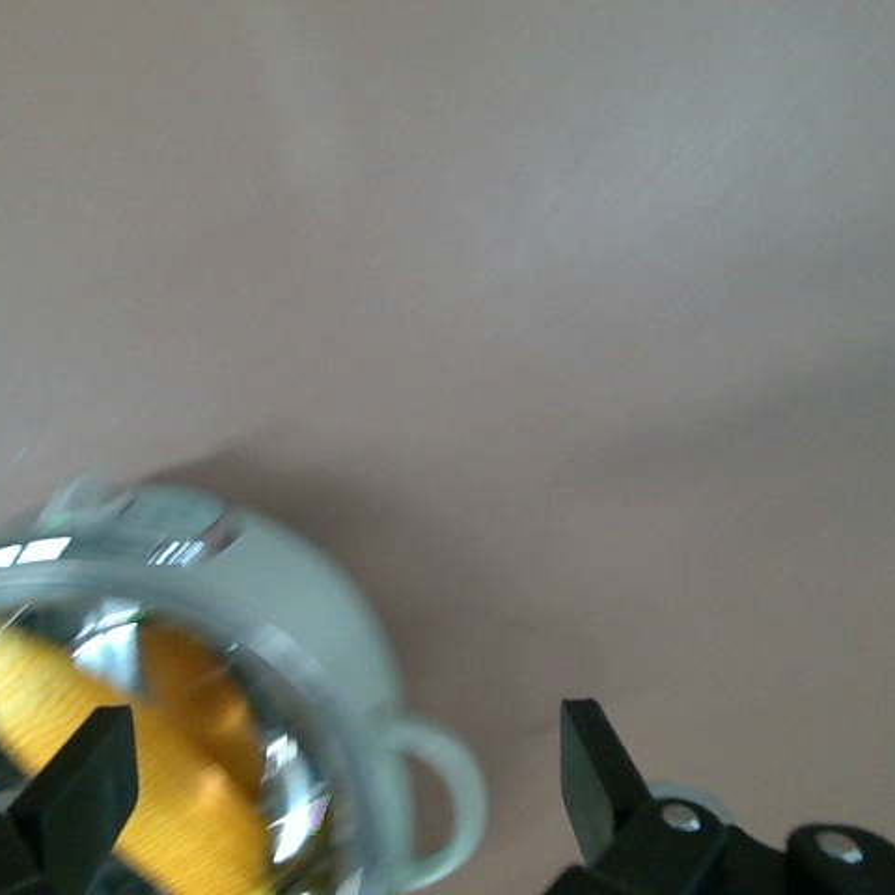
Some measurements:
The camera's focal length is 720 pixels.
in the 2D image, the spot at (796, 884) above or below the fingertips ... below
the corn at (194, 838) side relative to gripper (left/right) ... left
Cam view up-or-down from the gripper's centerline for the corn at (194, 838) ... down
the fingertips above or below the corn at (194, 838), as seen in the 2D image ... above
